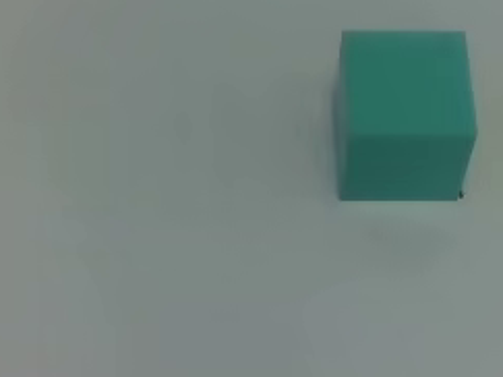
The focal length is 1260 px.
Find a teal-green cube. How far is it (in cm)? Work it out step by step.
Position in the image: (404, 100)
Edge pixels: (404, 32), (404, 199)
Size in pixels = 199 - 32 = 167 px
Physical size ~ 5.2 cm
Depth = focal length * physical size / size in pixels = 1260 * 5.2 / 167 = 39.2 cm
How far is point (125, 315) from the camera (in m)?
0.368
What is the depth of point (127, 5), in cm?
43.1
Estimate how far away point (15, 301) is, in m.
0.369
